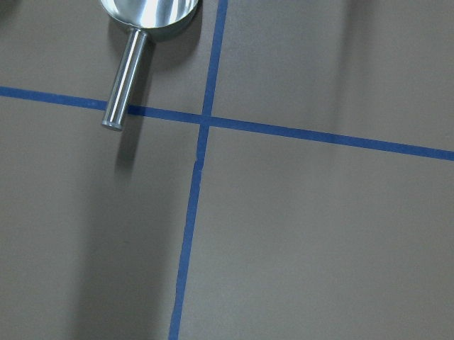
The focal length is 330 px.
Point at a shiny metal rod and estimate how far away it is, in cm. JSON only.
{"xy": [117, 104], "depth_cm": 29.0}
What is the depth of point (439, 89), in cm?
35.5
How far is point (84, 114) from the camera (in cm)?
34.4
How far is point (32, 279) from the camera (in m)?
0.34
